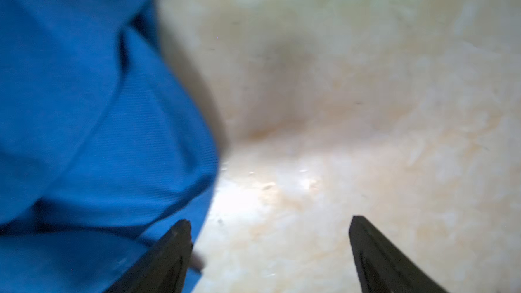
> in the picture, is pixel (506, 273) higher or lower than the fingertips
lower
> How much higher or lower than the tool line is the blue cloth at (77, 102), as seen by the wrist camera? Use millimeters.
up 44
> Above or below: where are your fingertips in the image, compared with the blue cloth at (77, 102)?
below
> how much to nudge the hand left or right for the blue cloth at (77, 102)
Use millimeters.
left 116
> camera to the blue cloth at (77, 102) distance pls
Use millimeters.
119
